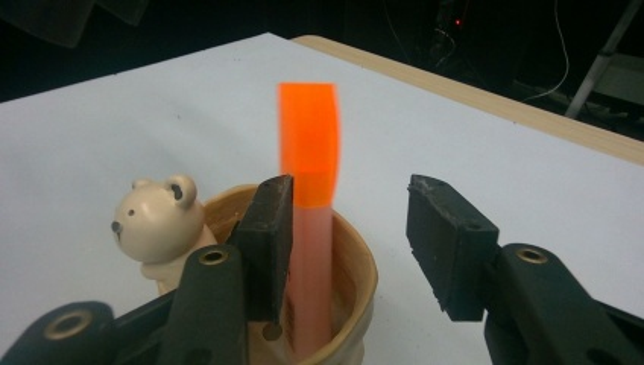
Find the depth of the orange highlighter @ <307, 143>. In centimetres, please.
9.1 cm
Range to pixel <426, 46>? In centimetres, please.
170.0 cm
How far is pixel <395, 142> located from the orange highlighter @ <307, 143>? In centimetres, please.
22.5 cm
Find the distance between pixel <368, 60> and the camera. In centimetres, please.
50.5 cm
Could you figure out which of pixel <306, 142> and pixel <567, 160> is farther away?
pixel <567, 160>
Estimate depth: pixel <570, 88>. In centimetres, please.
137.6 cm
